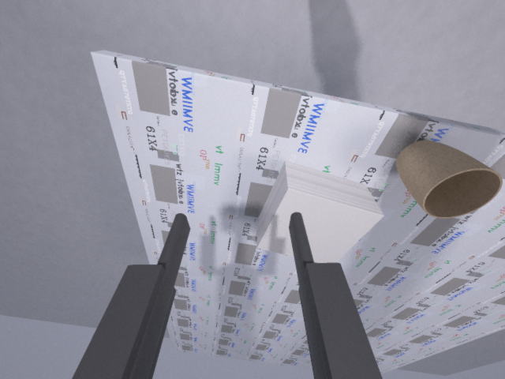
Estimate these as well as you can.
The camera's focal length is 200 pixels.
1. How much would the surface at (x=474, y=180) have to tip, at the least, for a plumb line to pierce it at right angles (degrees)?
88°
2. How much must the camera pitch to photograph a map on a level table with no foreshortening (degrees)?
38°
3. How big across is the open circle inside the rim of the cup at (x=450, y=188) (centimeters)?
6.7 cm
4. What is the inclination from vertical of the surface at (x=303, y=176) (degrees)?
0°
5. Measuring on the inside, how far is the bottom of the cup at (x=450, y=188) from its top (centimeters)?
8.1 cm
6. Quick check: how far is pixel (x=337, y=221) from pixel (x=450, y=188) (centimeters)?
14.9 cm
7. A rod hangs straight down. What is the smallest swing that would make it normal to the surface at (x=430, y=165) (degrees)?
88°
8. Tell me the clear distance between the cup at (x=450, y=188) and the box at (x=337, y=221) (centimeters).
3.9 cm
